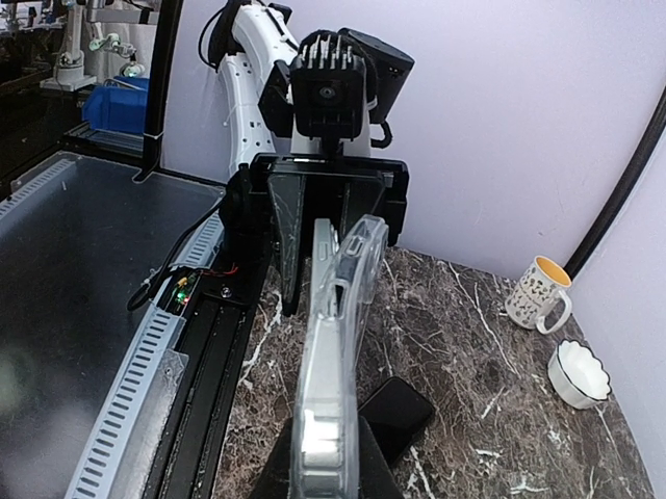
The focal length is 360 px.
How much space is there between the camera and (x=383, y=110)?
0.255m

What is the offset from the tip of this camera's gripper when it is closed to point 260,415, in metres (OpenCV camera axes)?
(-0.066, 0.121, 0.249)

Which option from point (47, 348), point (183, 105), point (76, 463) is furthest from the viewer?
point (183, 105)

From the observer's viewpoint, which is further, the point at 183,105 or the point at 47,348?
the point at 183,105

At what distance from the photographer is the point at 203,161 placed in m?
0.672

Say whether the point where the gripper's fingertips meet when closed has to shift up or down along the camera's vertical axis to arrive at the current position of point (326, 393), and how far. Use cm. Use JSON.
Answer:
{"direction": "up", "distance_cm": 2.6}

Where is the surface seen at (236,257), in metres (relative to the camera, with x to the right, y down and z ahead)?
(-0.124, 0.010, 0.500)

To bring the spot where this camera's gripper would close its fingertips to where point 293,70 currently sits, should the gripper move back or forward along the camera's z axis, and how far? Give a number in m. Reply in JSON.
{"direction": "forward", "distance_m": 0.057}

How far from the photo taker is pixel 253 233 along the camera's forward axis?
18.62 inches

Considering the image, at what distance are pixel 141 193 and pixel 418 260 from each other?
543 millimetres

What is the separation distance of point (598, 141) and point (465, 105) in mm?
341

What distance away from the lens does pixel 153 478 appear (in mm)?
251

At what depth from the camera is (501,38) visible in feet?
1.664

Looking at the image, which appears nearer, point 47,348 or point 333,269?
point 333,269

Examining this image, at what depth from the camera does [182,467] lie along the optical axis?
0.886ft

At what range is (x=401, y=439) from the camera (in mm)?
354

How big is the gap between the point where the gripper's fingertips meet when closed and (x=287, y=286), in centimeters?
8.8

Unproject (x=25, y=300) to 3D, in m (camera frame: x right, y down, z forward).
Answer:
(-0.373, 0.063, 0.335)

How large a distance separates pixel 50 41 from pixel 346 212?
4146 mm

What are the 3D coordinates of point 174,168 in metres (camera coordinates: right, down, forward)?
(-0.308, -0.168, 0.681)

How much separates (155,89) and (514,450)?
32.23 inches

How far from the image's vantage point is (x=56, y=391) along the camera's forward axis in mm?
275

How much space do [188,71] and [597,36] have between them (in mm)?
798

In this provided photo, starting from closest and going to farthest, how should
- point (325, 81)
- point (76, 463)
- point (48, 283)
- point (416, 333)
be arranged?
point (325, 81) < point (76, 463) < point (48, 283) < point (416, 333)

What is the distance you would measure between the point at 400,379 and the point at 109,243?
0.449 metres

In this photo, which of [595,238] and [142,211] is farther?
[595,238]

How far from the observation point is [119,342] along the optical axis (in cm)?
35.0
